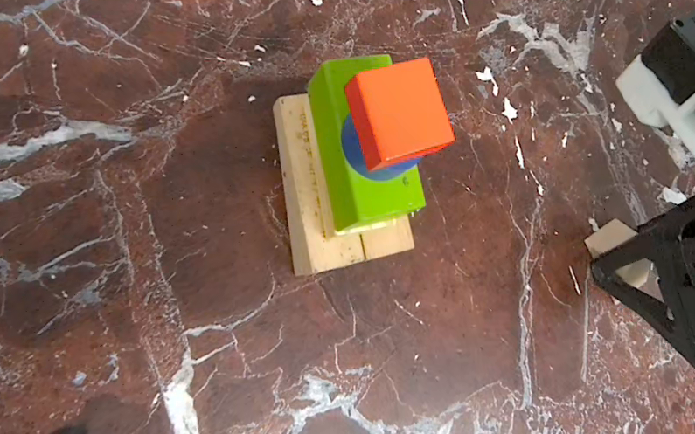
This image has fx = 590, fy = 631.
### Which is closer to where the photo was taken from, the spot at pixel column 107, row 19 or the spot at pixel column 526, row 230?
The spot at pixel column 107, row 19 sits closer.

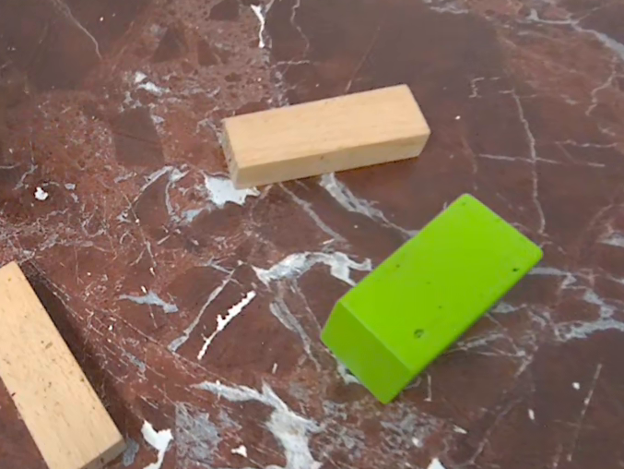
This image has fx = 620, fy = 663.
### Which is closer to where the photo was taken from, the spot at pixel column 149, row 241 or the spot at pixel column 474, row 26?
The spot at pixel column 149, row 241 sits closer.

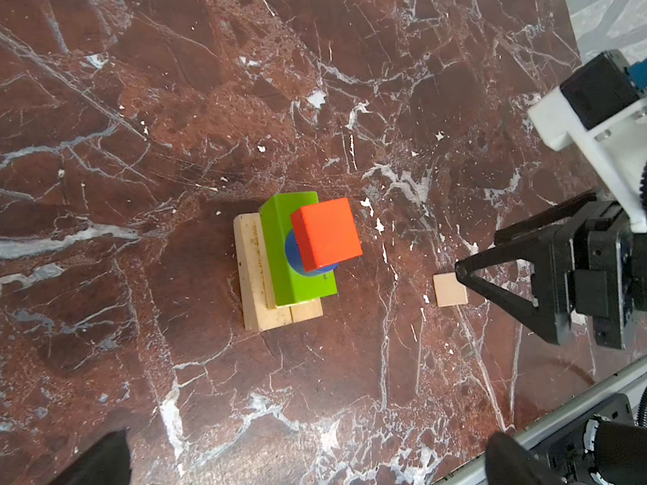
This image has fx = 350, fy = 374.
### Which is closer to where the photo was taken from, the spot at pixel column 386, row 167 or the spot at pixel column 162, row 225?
The spot at pixel column 162, row 225 sits closer.

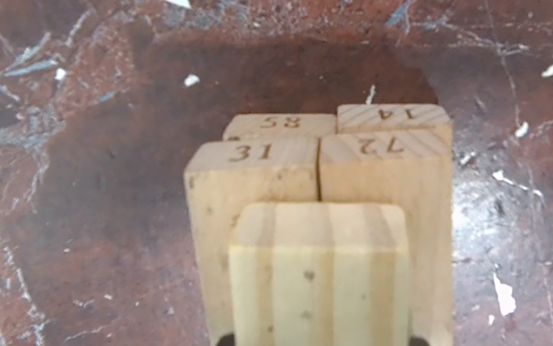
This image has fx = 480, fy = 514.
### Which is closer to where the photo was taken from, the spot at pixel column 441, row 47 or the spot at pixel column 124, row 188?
The spot at pixel column 441, row 47 sits closer.

